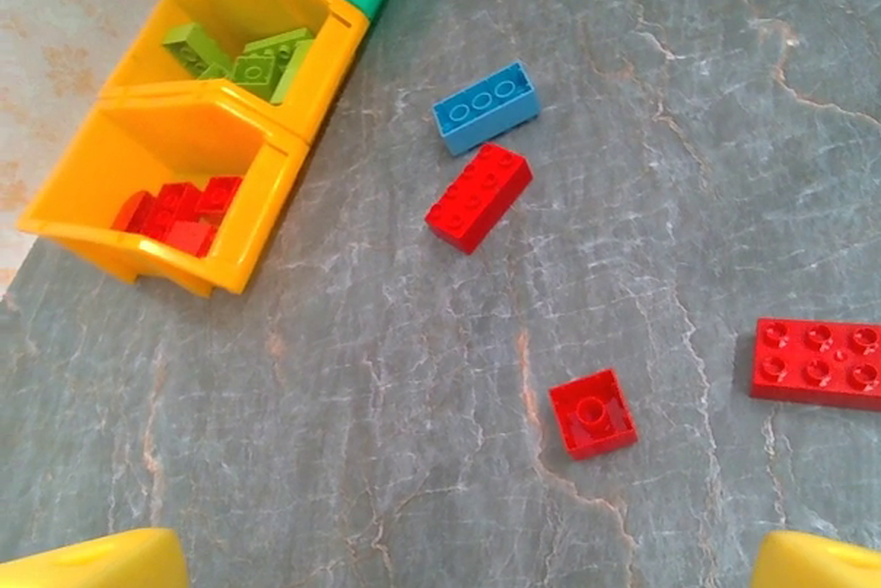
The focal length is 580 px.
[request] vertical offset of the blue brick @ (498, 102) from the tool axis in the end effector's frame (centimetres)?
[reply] up by 5.1
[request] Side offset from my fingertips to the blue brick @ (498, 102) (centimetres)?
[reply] right by 1.9
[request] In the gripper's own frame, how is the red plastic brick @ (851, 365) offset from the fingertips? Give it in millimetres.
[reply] right by 158, down by 38 and forward by 140
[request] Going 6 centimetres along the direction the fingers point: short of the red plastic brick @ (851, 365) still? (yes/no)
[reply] yes
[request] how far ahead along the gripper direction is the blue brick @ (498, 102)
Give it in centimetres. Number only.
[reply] 33.4
